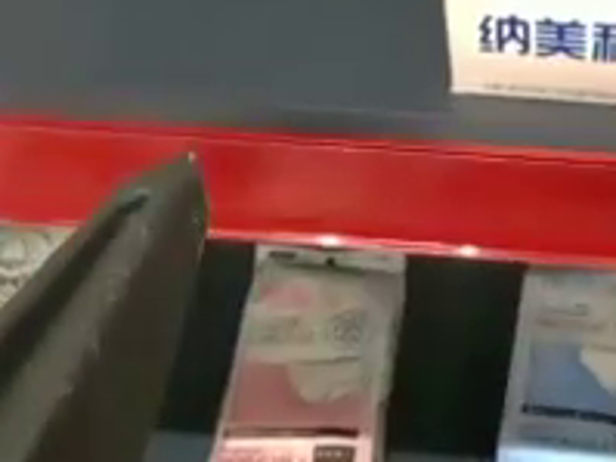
(1) Depth estimate for the point at (252,429), please.
1. 70.2 centimeters
2. 48.8 centimeters
Solution: 1
(2) How far does the point at (552,314) lie from the point of view of this shot?
1. 70.1 centimeters
2. 303.7 centimeters
3. 33.7 centimeters
4. 145.9 centimeters
Solution: 1
(3) Which is farther from the spot the photo was taken from, the point at (122,379) or the point at (468,289)?
1. the point at (122,379)
2. the point at (468,289)
Solution: 2
(4) Give the depth of the point at (174,203) relative to the camera.
1. 12.2 centimeters
2. 17.8 centimeters
Solution: 1
(5) Answer this for the image: the point at (503,302) closer to the camera than the point at (97,280)?
1. No
2. Yes
Solution: 1
